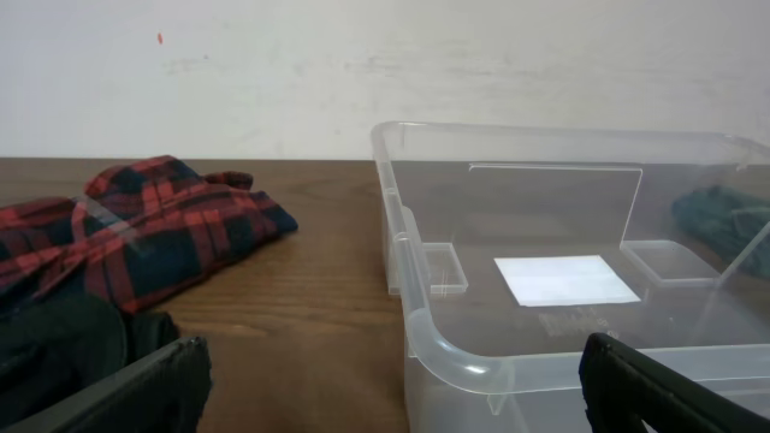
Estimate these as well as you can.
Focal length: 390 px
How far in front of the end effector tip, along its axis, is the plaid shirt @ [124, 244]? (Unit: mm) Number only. 209
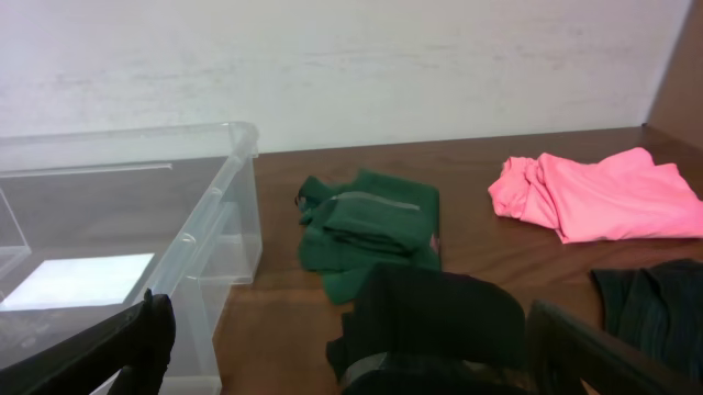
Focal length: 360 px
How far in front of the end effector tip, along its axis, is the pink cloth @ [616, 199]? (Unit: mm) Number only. 270
